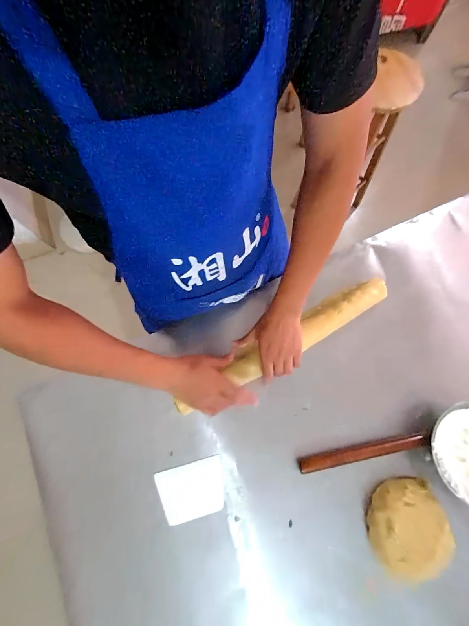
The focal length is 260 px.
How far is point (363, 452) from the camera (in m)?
0.54
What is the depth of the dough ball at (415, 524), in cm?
50.6
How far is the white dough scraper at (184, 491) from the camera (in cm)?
53.0
